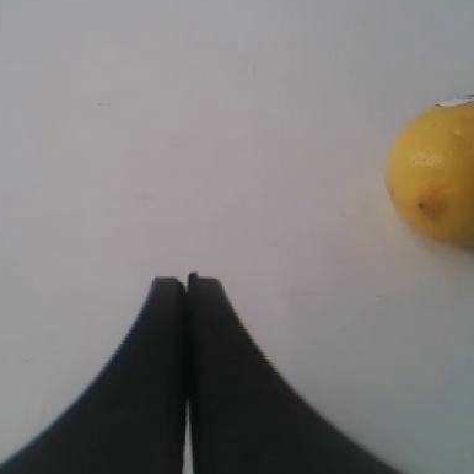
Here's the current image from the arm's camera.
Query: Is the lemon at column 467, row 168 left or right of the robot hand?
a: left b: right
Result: b
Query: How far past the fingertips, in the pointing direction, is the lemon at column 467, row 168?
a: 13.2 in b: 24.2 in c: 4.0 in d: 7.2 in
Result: c
